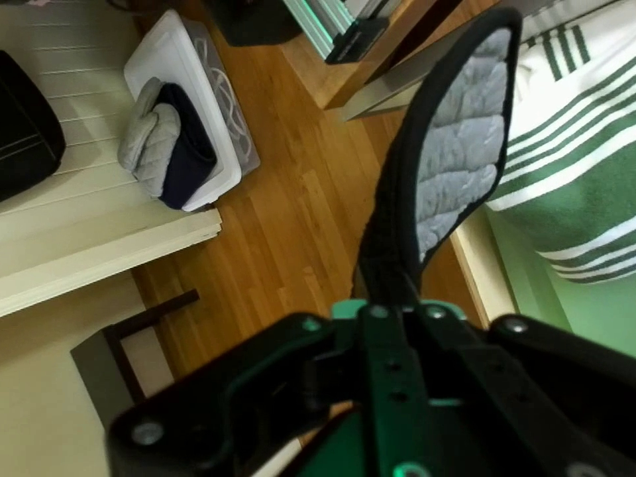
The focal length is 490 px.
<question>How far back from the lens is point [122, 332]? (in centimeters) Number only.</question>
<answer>215.8</answer>
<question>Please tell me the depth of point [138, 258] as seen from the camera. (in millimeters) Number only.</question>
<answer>1728</answer>
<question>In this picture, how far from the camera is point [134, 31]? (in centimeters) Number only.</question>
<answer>195.5</answer>
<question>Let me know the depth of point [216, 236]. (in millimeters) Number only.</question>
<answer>2038</answer>
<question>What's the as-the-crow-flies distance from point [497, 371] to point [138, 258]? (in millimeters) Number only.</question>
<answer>1769</answer>
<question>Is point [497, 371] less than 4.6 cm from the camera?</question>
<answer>No</answer>
